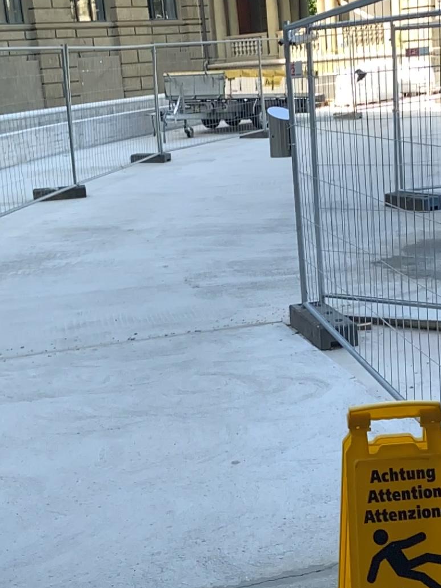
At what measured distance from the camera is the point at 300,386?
4.29 m

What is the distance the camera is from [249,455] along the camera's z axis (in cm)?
341

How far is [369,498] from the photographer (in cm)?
189

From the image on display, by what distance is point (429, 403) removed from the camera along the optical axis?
6.24 ft

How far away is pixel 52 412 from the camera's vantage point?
4.34m

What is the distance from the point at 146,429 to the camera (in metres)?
3.89

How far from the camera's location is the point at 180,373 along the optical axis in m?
4.81

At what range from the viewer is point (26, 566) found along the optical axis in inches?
106
